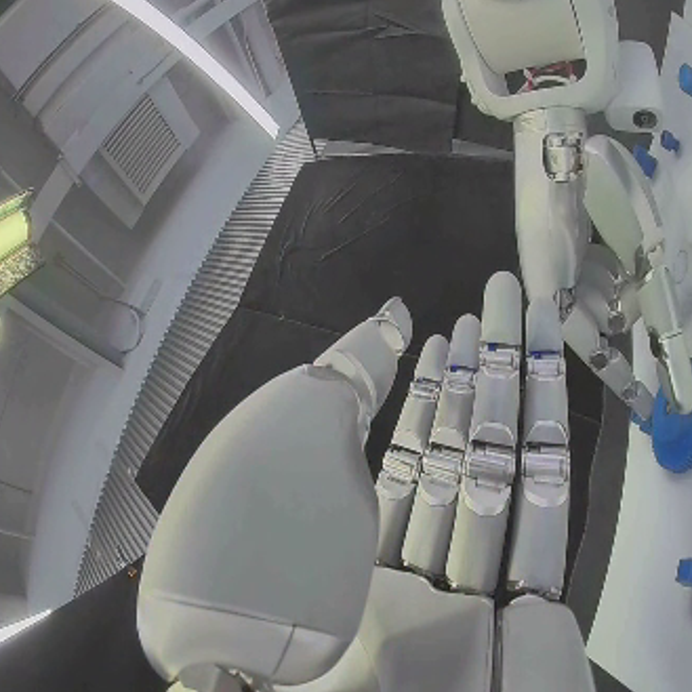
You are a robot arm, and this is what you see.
Length of the straight line joining the surface at (234,202) and the surface at (343,120)? Use cm. Round it. ~75 cm
Of the surface at (234,202) and the surface at (440,295), which sits deeper in the scene? The surface at (234,202)
Would you say the surface at (219,263) is behind the surface at (585,449), depth-wise, from the camera's view? Yep
need distance the surface at (167,306) to the surface at (358,247)
Use cm. Round it. ~111 cm
So how far away from us is the surface at (167,306) in this picture? Use cm. Round it. ~142 cm
